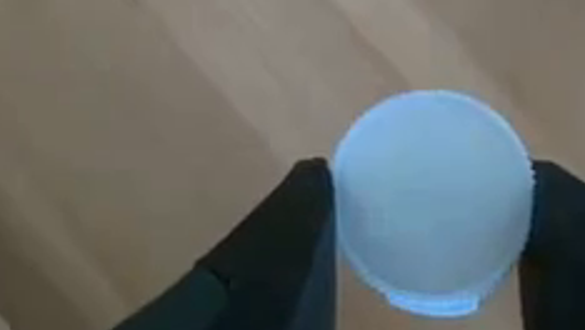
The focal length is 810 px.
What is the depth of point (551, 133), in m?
0.171
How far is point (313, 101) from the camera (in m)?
0.181
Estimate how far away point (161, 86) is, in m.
0.188
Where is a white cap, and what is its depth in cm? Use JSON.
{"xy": [431, 156], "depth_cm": 10.1}
